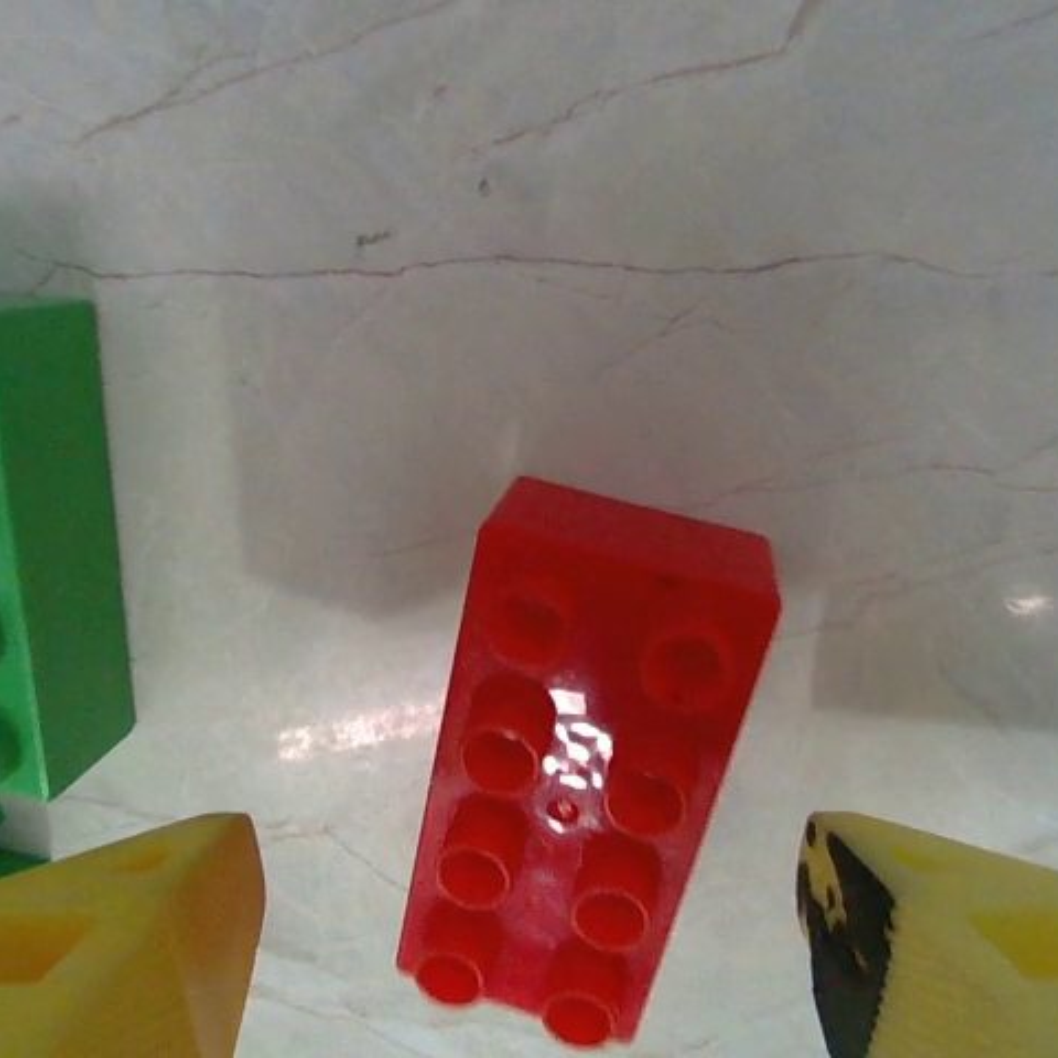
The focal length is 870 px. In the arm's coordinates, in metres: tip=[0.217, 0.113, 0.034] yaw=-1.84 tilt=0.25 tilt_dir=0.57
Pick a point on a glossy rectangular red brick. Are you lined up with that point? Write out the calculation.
Glossy rectangular red brick: at (591, 750)
Spot straight below the gripper: (537, 824)
Gap right in the image ≈ 0.006 m
Gap up in the image ≈ 0.011 m
Image right, in the arm's axes = (cos(yaw), sin(yaw)) = (cos(-1.84), sin(-1.84)) = (-0.266, -0.964)
Image up, in the arm's axes = (-sin(yaw), cos(yaw)) = (0.964, -0.266)
Move = gap right * image right + gap up * image up = 0.006 * (-0.266, -0.964) + 0.011 * (0.964, -0.266) = (0.009, -0.009) m
New position = tip + move = (0.217, 0.113) + (0.009, -0.009) = (0.226, 0.104) m
Length of the move = sqrt(0.009^2 + (-0.009)^2) = 0.013 m
Lined up (within 0.02 m)? 0.013 < 0.02, so yes
